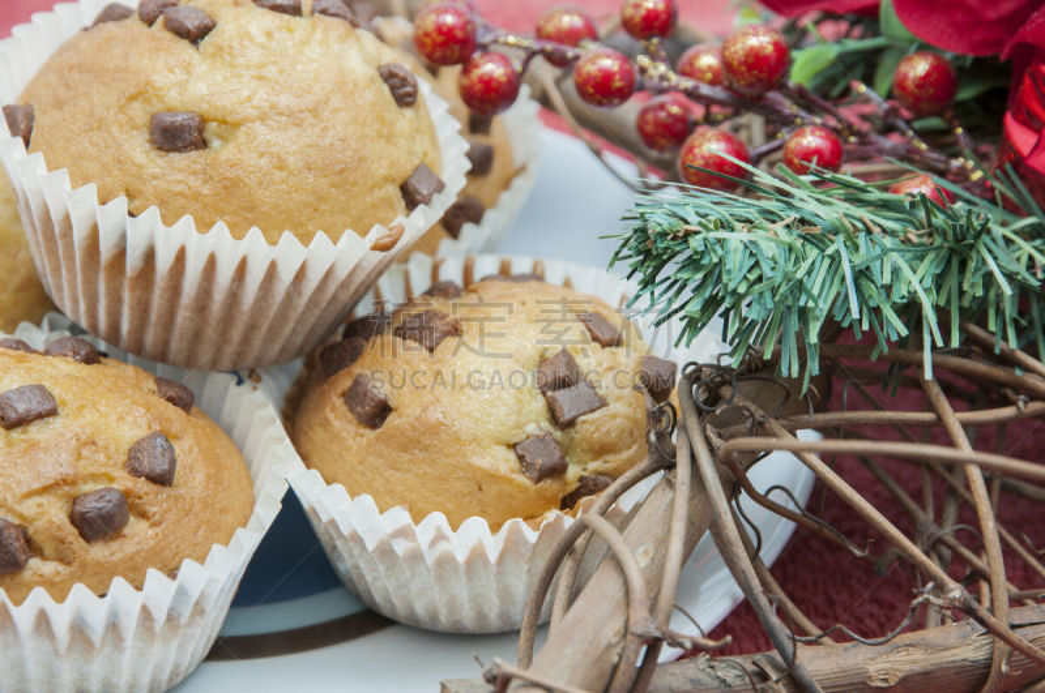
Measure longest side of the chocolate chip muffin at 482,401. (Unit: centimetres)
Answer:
6.2 centimetres.
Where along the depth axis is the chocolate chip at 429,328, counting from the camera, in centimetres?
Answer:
26.2 centimetres.
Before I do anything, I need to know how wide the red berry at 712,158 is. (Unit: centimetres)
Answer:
1.2 centimetres.
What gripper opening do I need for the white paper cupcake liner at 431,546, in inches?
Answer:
2.5 inches.
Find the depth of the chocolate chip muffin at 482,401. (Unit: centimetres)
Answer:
25.1 centimetres.
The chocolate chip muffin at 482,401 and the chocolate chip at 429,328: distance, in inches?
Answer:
0.7 inches.
